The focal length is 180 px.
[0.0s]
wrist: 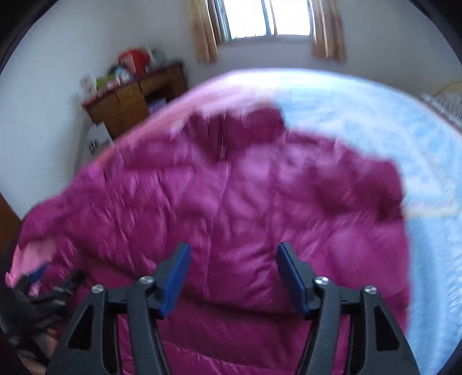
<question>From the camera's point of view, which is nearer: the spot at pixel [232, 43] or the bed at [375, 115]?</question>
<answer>Pretty sure it's the bed at [375, 115].</answer>
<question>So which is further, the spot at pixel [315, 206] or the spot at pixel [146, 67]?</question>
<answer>The spot at pixel [146, 67], by depth.</answer>
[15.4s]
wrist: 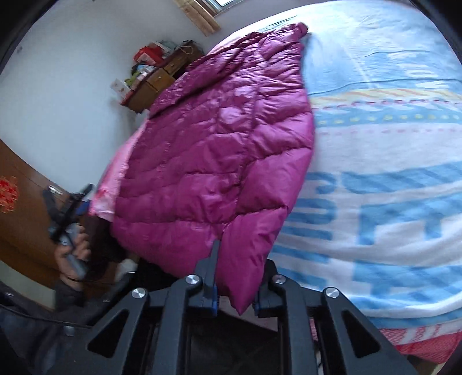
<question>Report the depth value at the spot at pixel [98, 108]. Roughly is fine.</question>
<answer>Close to 134cm.</answer>
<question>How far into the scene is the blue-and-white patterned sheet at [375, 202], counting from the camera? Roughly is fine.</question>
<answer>That's 9cm.</answer>
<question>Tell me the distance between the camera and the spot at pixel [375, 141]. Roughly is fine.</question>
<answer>The depth is 10cm.</answer>
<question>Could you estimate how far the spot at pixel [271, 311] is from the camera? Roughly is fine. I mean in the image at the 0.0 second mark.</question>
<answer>Roughly 9cm.</answer>
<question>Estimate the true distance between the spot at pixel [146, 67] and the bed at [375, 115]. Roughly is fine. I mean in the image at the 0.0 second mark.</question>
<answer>That's roughly 219cm.</answer>
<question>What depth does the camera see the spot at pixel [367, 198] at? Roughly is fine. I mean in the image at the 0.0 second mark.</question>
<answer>Looks like 13cm.</answer>
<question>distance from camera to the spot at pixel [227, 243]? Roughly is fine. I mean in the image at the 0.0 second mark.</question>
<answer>13cm or so.</answer>
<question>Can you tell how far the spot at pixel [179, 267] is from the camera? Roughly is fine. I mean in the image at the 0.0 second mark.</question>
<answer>Roughly 9cm from the viewpoint.</answer>
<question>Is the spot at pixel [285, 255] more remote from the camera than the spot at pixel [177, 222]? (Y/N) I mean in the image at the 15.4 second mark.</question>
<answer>N.</answer>
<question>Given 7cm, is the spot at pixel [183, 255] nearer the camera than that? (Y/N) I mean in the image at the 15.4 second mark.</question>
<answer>N.</answer>
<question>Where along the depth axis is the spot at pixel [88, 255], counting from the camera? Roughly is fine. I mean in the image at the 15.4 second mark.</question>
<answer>I'd say 29cm.</answer>
